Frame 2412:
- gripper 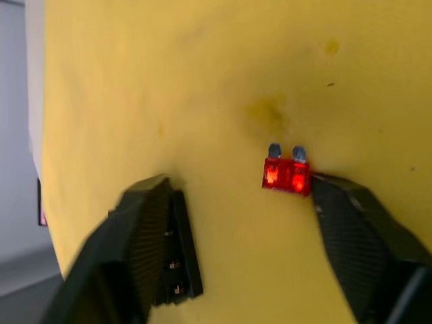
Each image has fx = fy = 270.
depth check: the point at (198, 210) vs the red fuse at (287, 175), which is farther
The point at (198, 210).
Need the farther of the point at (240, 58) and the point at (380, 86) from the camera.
The point at (240, 58).
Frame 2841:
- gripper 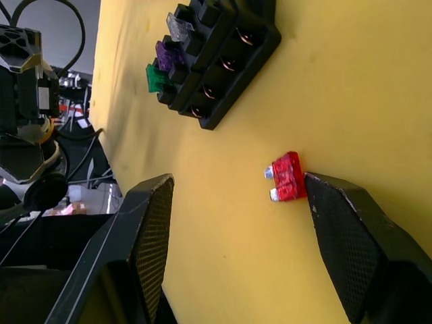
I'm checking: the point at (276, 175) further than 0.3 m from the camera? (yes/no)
No.
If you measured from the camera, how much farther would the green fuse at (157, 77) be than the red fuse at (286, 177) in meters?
Approximately 0.037 m.
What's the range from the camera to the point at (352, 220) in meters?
Approximately 0.069 m.
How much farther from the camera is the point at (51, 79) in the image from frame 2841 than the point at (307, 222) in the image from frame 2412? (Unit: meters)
0.128 m.
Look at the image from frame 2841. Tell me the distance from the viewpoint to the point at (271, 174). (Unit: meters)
Approximately 0.114 m.
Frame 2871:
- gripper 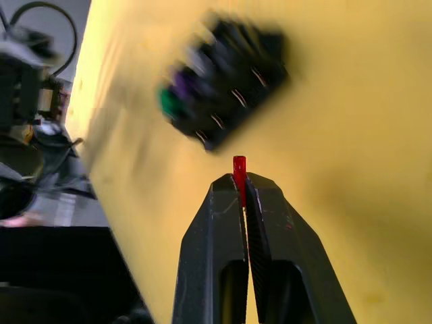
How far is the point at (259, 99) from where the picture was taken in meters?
Approximately 0.143 m.
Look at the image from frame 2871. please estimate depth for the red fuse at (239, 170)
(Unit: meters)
Approximately 0.100 m.
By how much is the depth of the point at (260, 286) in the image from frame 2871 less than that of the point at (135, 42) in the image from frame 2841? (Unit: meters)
0.234 m.
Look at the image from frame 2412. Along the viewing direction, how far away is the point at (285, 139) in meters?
Approximately 0.093 m.
